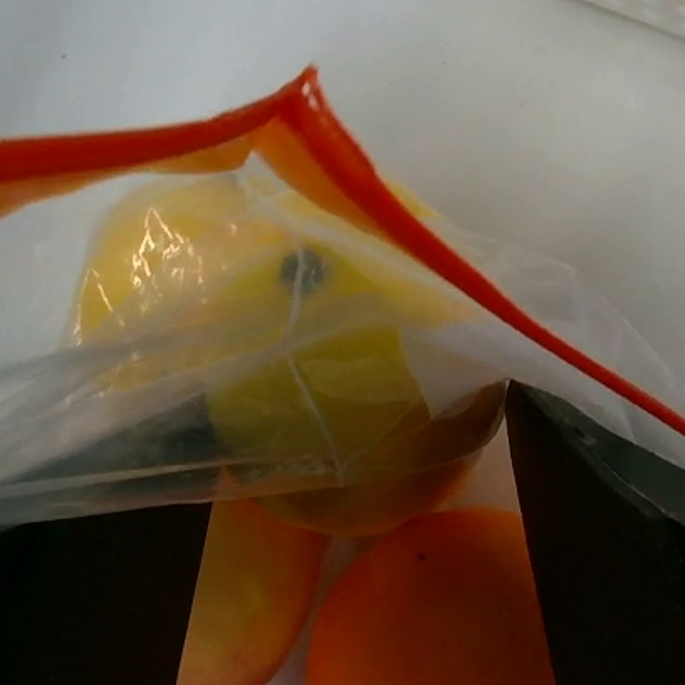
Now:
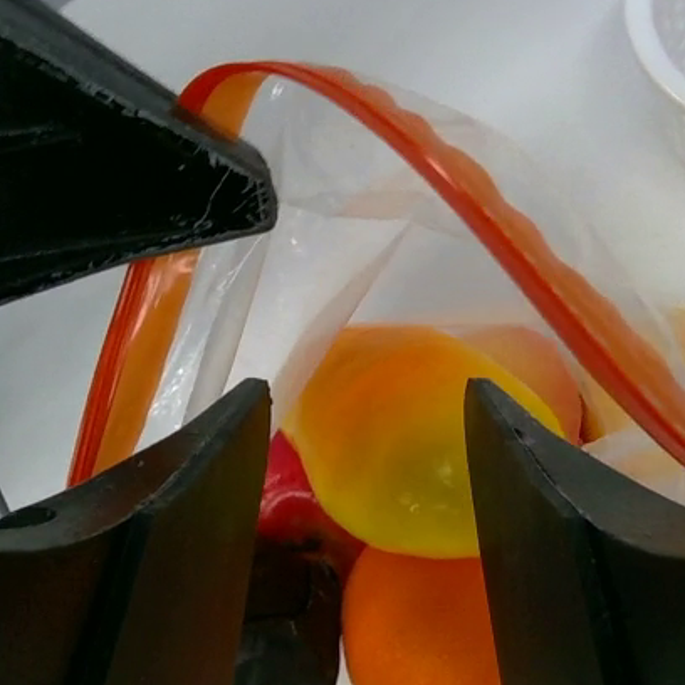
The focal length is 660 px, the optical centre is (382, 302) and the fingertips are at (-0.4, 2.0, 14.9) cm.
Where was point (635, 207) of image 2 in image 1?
[475, 65]
